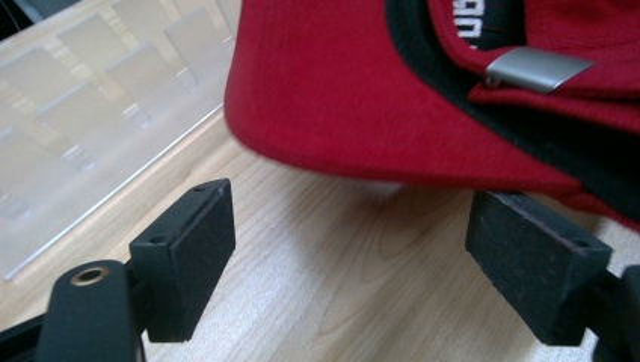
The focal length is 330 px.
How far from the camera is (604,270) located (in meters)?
0.064

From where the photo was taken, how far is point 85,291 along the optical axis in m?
0.057

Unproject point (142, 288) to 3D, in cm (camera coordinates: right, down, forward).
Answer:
(-3.5, 2.1, 6.4)

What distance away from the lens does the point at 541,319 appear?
0.233ft

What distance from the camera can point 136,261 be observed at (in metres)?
0.065

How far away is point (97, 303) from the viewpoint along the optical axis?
5.4cm

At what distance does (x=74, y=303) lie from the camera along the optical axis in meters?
0.054

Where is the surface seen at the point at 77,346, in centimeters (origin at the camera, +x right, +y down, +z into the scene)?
(-3.5, 2.3, 4.6)

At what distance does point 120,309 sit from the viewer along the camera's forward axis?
53mm

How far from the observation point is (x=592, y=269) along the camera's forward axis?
0.064 m
